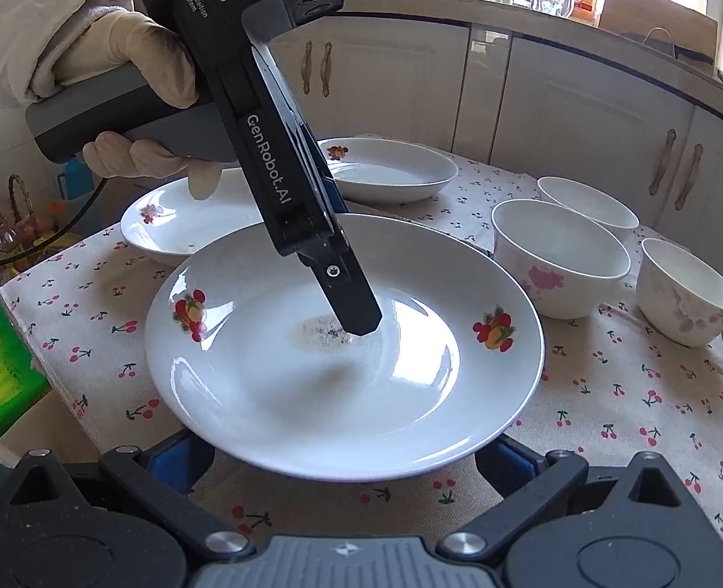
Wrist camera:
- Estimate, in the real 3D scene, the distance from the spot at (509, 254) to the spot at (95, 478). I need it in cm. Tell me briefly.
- The distance from the spot at (509, 254) to the spot at (95, 478) is 24.4 cm.
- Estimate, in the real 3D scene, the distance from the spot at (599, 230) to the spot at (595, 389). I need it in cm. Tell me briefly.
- The distance from the spot at (599, 230) to the spot at (595, 389) is 13.5 cm.
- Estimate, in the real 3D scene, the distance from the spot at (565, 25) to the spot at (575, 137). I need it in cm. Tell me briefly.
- The distance from the spot at (565, 25) to the spot at (575, 137) is 22.4 cm.
